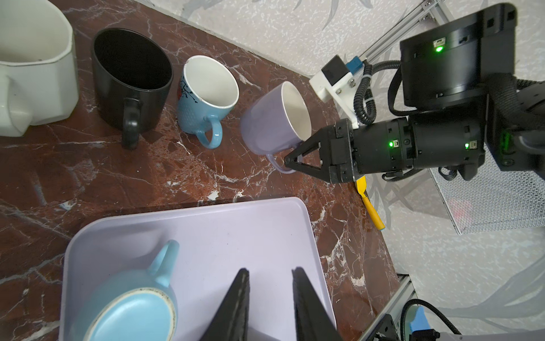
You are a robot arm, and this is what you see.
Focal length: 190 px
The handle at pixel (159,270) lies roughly 14 centimeters from the fingertips.
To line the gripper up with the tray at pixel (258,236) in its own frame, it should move 2 centimeters left and 17 centimeters down.
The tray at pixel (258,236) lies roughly 27 centimeters from the fingertips.
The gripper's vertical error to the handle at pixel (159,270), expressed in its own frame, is 7 centimeters down.
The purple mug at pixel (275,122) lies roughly 20 centimeters from the fingertips.
